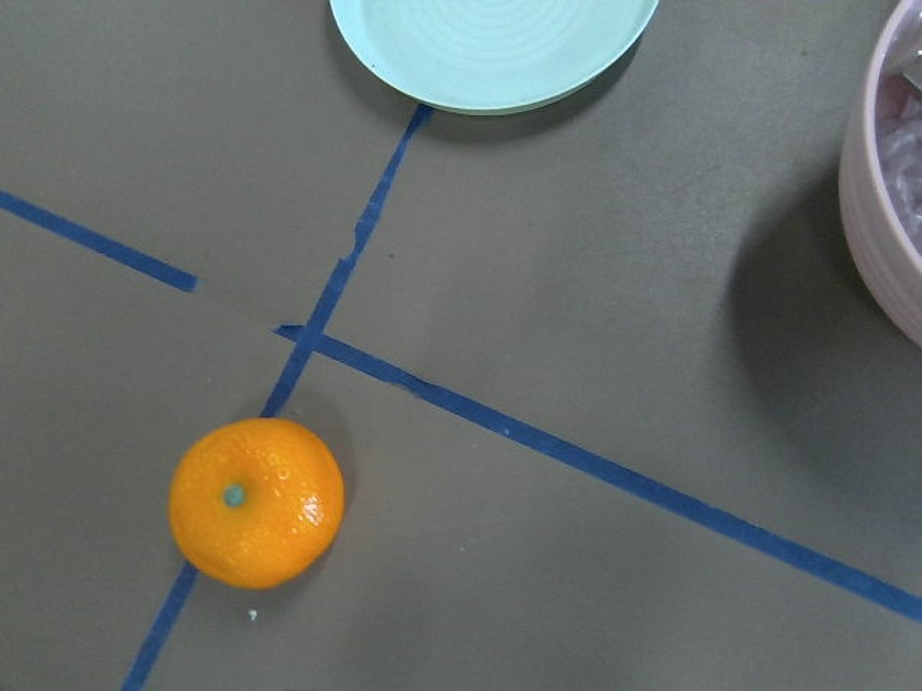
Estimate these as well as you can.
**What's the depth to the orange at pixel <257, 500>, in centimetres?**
About 28.1 cm

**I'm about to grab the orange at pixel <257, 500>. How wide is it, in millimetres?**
About 76 mm

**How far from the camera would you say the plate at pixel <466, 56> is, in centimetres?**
About 36.7 cm

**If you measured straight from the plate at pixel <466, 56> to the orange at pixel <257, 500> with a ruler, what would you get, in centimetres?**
About 25.6 cm

